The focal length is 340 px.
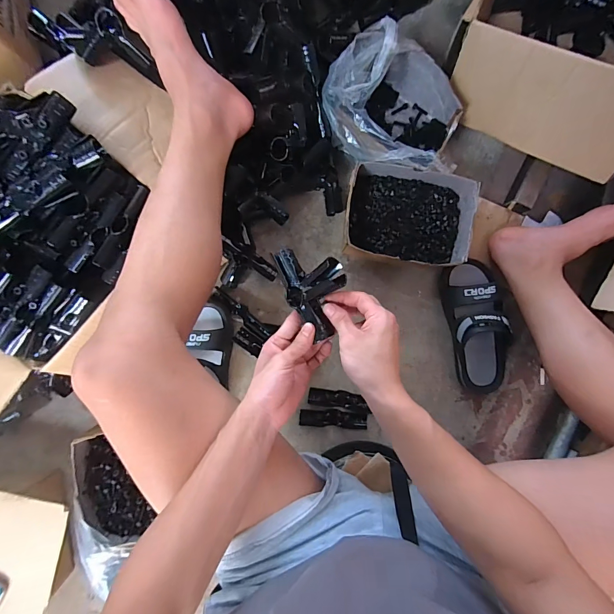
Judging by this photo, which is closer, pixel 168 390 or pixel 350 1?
pixel 168 390

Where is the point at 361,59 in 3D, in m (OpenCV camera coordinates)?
(0.088, -0.392, 0.538)

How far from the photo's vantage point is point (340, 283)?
0.410 m

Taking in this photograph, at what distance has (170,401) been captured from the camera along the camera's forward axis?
39.7 cm

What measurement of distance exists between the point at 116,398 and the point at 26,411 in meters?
0.418

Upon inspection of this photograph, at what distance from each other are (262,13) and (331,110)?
0.160 meters

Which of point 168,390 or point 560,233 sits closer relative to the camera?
point 168,390

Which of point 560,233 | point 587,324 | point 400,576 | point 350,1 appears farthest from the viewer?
point 350,1

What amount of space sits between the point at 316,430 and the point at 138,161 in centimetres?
54.9

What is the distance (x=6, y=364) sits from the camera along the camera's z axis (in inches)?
20.29

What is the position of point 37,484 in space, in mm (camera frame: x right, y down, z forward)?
(-457, 303, 599)

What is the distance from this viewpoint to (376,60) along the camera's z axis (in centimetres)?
52.2

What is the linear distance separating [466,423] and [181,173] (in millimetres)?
661

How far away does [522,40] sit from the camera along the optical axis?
0.506 meters

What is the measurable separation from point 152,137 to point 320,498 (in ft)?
1.863

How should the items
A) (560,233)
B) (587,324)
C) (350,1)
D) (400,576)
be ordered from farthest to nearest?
(350,1) > (560,233) > (587,324) > (400,576)

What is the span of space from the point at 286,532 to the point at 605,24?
96.1cm

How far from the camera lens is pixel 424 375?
0.656 m

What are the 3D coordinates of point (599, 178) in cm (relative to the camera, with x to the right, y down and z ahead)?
(48.8, -21.3, 54.9)

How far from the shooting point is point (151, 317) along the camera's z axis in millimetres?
408

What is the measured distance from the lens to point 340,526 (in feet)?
1.374

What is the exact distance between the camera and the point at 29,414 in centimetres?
64.7

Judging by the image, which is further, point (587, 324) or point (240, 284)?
point (240, 284)
